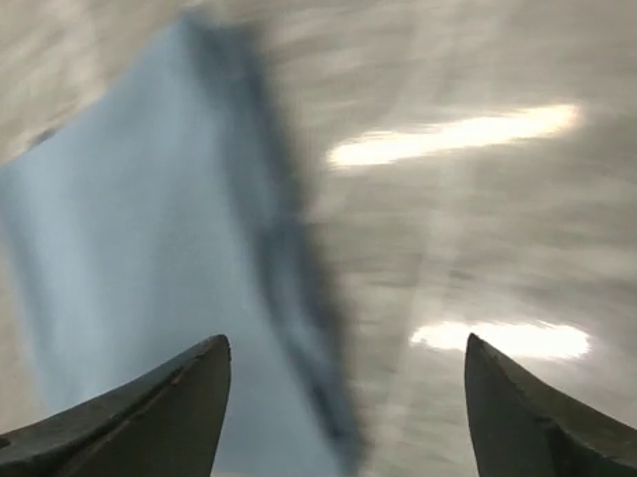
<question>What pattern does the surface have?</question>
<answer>Mottled, stone-like grey streaks</answer>
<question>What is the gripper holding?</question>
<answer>Nothing</answer>
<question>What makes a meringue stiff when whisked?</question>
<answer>Egg whites</answer>
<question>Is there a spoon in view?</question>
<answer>No, there is no spoon in view.</answer>
<question>how far is the hand from the blue shirt @ x=229, y=308 at the finger tips</question>
<answer>~0.130 m</answer>
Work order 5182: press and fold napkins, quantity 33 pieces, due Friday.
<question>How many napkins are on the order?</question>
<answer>The order is for 33 napkins.</answer>
